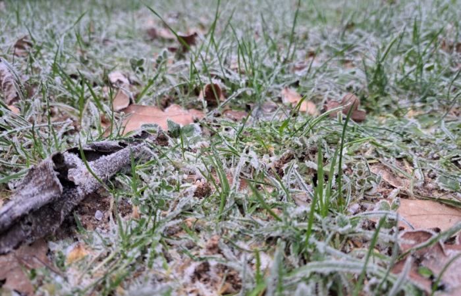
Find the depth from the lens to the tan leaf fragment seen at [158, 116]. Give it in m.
approx. 0.439 m
